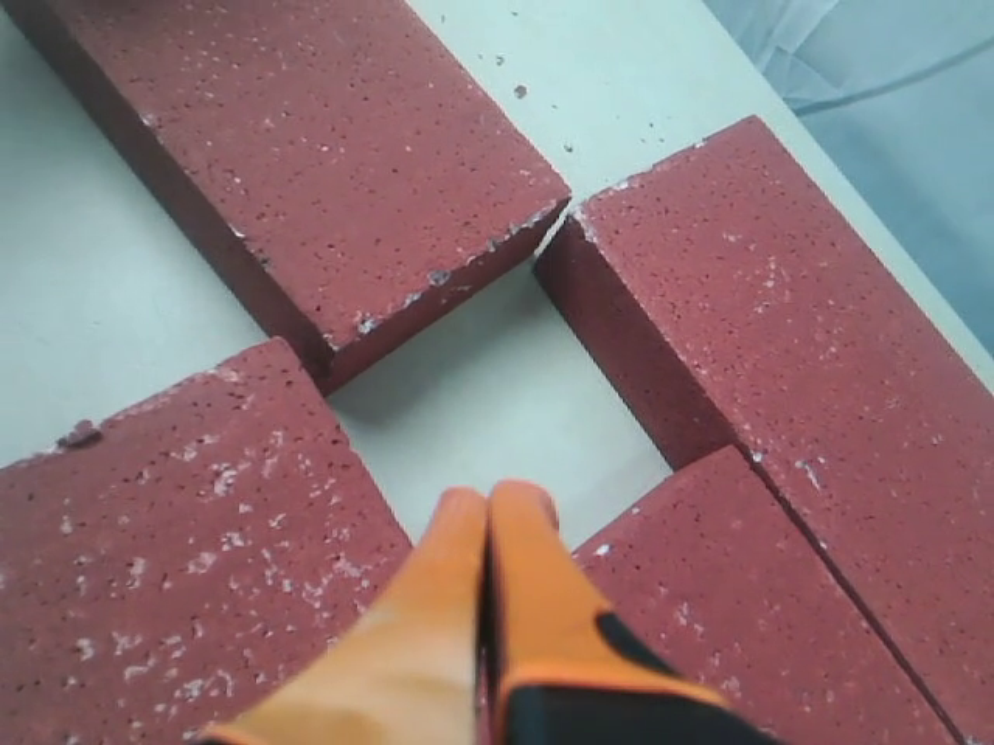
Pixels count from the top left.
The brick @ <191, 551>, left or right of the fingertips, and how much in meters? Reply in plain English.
0.081m to the left.
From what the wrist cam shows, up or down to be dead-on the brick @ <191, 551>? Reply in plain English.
The gripper should go down.
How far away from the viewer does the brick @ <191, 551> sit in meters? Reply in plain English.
I'd say 0.208m.
